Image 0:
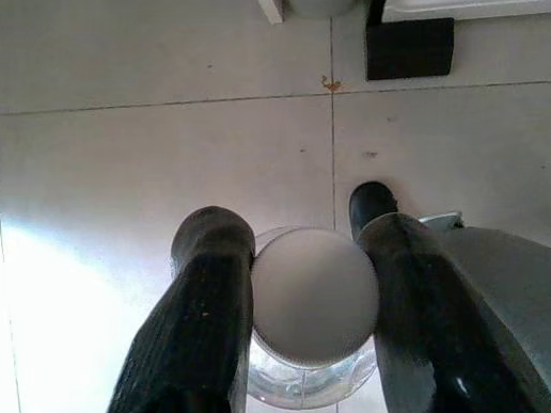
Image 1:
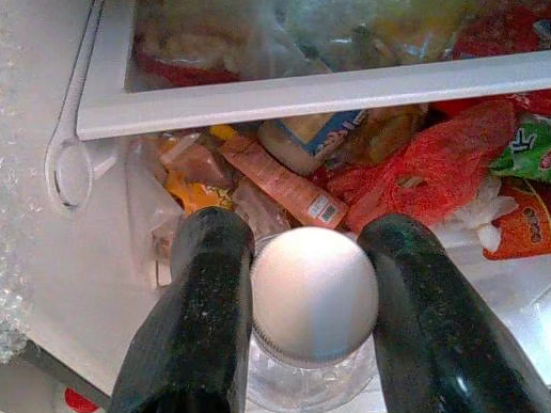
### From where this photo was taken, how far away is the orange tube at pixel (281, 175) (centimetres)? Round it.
Approximately 46 cm

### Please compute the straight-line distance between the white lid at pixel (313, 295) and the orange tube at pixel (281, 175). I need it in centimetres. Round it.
Approximately 38 cm

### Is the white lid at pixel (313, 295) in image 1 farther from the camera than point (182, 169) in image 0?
No

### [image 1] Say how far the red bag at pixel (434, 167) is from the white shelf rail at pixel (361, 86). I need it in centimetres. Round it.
Approximately 15 cm

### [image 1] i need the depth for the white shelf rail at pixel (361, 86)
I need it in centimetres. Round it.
Approximately 32 cm

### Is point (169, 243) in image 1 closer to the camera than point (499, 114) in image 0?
Yes

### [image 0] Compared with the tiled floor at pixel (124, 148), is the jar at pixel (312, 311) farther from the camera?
No

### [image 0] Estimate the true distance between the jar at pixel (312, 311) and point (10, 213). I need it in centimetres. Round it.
Approximately 82 cm

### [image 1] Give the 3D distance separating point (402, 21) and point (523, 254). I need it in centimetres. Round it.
Approximately 27 cm

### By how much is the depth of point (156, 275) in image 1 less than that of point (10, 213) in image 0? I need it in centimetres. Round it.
31 cm

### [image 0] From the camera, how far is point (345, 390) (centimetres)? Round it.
Approximately 11 cm

